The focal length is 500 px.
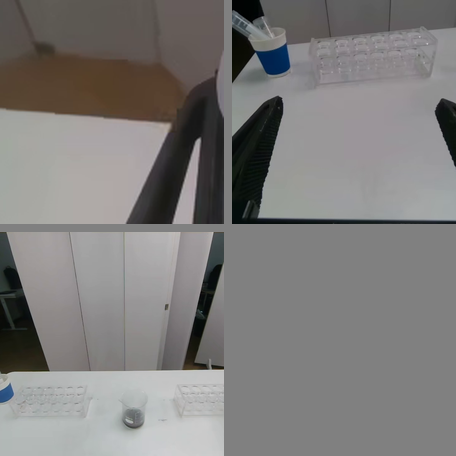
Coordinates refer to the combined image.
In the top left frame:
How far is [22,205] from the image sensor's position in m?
0.420

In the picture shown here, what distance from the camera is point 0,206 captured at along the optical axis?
42.3 cm

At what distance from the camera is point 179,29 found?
1.294m

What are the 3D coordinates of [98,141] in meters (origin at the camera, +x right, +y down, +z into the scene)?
(-0.009, 0.025, 0.445)

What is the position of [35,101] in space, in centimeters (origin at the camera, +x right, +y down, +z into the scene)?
(-20.6, -3.0, 153.7)

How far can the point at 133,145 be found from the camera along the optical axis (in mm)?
434

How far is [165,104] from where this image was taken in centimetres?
143.4

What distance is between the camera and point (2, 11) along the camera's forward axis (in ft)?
5.015

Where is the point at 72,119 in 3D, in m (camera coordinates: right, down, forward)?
(-0.032, 0.007, 0.465)

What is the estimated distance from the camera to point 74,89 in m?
1.538

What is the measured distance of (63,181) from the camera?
1.397 ft

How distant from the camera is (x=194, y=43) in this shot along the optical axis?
1245mm
